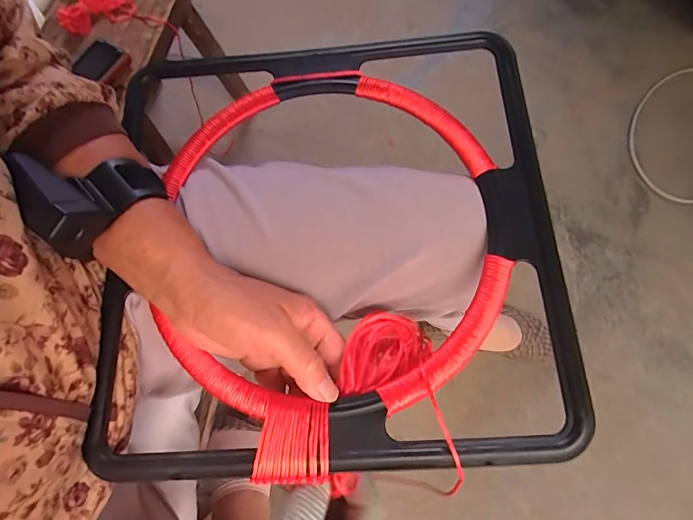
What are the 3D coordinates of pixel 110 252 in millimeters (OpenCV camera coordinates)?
(-155, -5, 267)

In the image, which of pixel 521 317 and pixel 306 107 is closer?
pixel 521 317

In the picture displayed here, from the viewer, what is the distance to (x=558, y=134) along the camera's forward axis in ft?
3.444

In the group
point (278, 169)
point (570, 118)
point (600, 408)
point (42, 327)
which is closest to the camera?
point (42, 327)

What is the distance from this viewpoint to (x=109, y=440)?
0.275m

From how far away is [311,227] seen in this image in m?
0.294

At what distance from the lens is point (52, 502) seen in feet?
0.779

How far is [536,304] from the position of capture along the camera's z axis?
0.806 meters

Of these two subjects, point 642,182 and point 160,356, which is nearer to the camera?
point 160,356

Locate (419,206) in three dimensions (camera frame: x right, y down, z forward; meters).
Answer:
(0.054, -0.039, 0.299)

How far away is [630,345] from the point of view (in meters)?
0.763

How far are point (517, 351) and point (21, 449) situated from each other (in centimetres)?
69.4

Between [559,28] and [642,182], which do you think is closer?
[642,182]

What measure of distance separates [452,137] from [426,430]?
0.564 m

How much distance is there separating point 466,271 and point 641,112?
96.2 centimetres

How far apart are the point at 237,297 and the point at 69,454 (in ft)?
0.452

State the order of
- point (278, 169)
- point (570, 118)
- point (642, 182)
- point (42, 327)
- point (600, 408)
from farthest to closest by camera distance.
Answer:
point (570, 118) > point (642, 182) > point (600, 408) > point (278, 169) > point (42, 327)

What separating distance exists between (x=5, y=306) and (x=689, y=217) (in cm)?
109.8

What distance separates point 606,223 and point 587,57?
0.489 m

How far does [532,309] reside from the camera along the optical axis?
2.650ft

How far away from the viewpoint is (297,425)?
263mm

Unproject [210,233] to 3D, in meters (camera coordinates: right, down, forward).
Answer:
(-0.100, -0.019, 0.300)

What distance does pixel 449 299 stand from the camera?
341 millimetres
